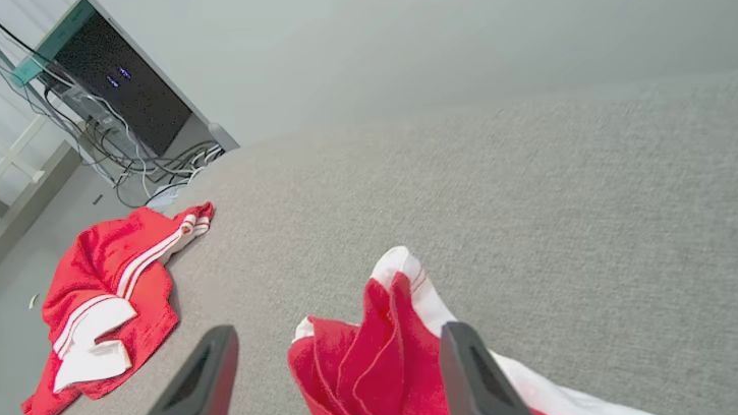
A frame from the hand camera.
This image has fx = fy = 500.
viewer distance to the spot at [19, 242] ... 2.061 meters
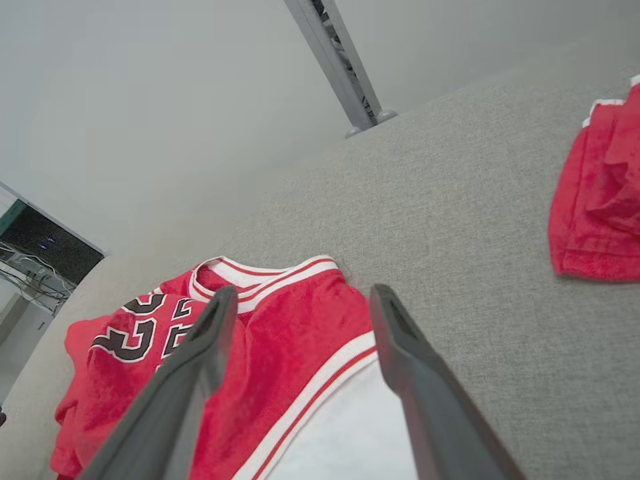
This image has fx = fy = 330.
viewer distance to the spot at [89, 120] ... 0.712 meters
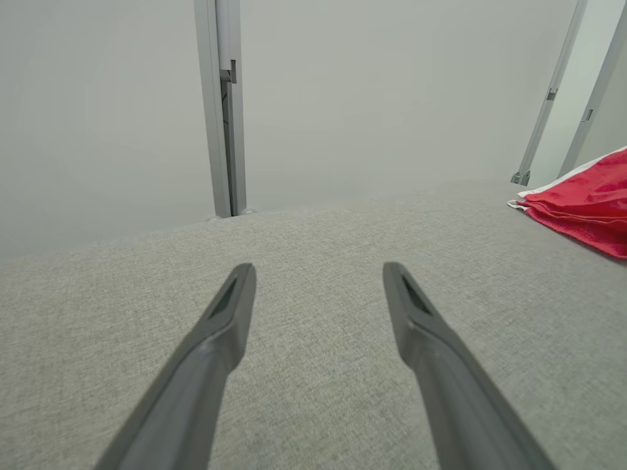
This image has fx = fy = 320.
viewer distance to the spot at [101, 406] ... 0.133 meters
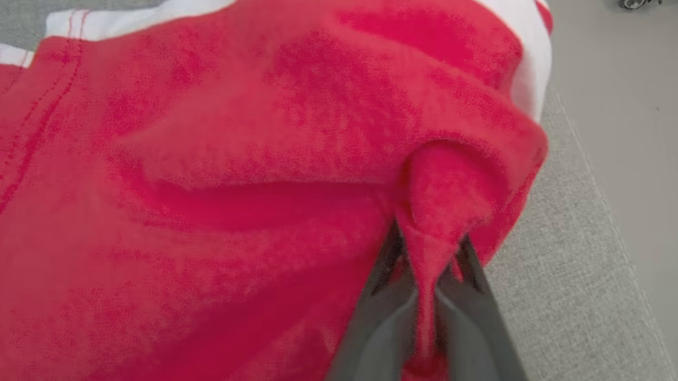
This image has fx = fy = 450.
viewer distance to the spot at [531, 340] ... 0.158 meters
